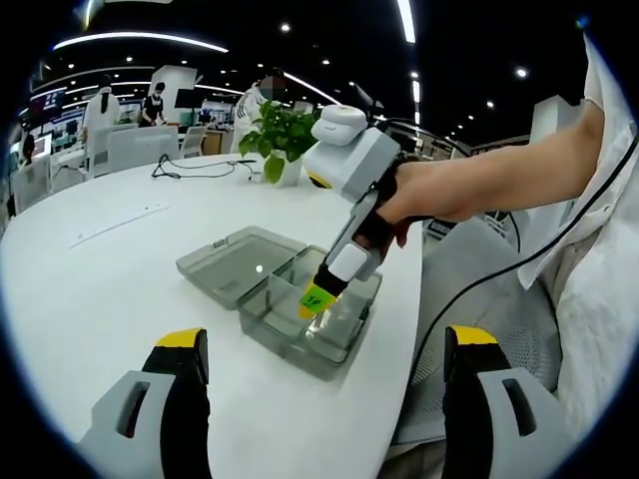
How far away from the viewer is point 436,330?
236 mm

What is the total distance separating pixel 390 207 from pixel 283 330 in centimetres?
17.5

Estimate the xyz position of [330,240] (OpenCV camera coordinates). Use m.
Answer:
(0.015, 0.006, 0.438)

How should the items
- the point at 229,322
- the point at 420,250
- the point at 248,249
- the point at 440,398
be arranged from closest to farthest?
the point at 440,398, the point at 229,322, the point at 248,249, the point at 420,250

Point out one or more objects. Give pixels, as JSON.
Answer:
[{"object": "dark ceiling", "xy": [479, 41]}]

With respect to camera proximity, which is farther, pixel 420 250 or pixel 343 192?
pixel 420 250

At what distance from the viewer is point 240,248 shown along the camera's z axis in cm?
30.3

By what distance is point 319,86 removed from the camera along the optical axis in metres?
4.327

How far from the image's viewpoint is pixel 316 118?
2.053 feet

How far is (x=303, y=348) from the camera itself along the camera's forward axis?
0.522ft

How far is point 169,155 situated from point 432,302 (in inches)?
50.20

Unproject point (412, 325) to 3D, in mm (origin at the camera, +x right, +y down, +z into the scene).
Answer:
(127, 125, 263)

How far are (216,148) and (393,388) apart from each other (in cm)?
496.8

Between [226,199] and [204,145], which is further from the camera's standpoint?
[204,145]

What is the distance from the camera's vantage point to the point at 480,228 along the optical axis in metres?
0.328

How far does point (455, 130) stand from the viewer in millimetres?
4350

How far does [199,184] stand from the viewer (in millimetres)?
590

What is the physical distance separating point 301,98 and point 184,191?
222.79 inches
